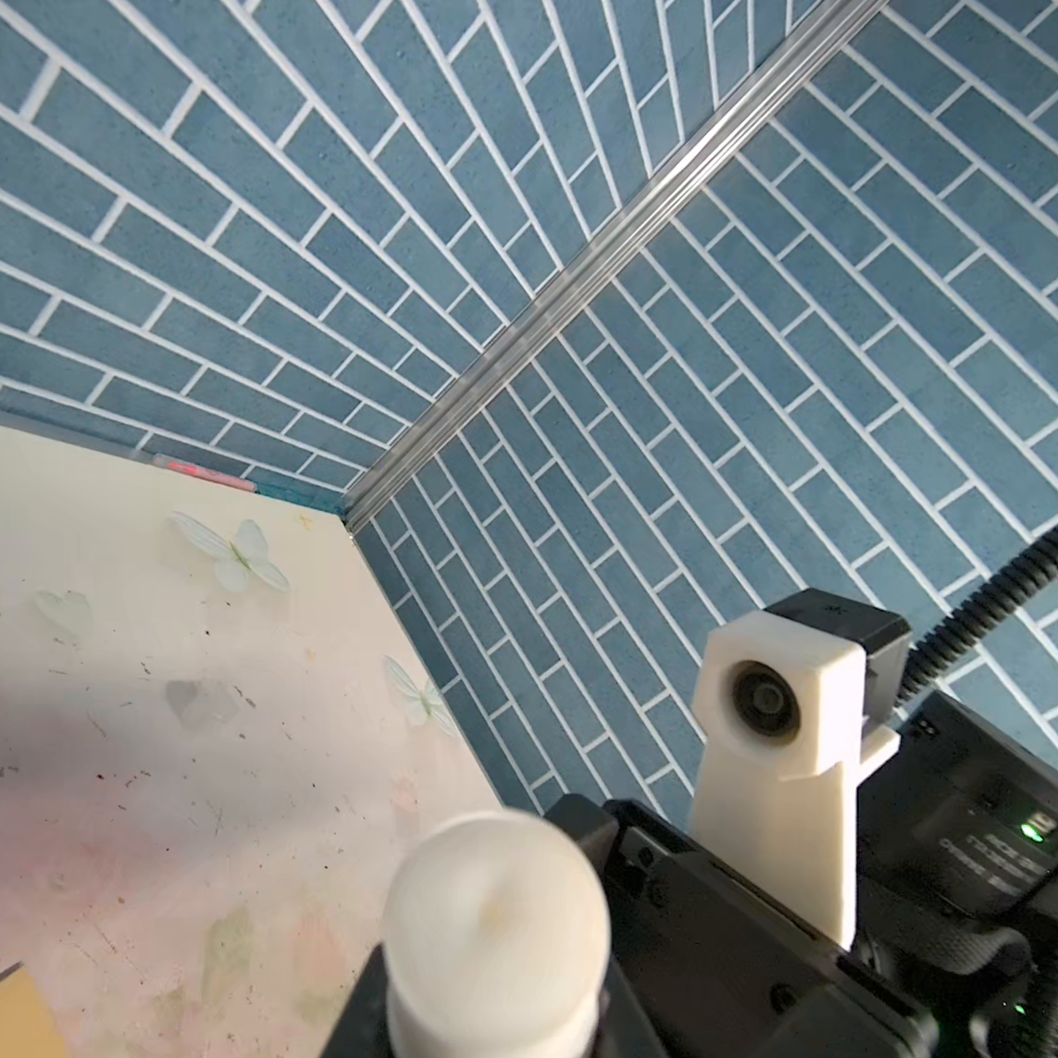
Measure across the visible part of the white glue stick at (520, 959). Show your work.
True size: about 2.3 cm
Edge pixels: (385, 959), (608, 959)
Apparent size = 608 - 385 = 223 px
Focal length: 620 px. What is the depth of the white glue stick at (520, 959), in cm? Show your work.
Distance from the camera = focal length * true size / apparent size = 620 * 2.3 / 223 = 6.4 cm
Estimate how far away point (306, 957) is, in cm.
38.8
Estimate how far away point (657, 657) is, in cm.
67.9
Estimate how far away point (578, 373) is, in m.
0.721
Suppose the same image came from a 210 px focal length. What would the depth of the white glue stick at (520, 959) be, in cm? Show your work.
Distance from the camera = focal length * true size / apparent size = 210 * 2.3 / 223 = 2.2 cm
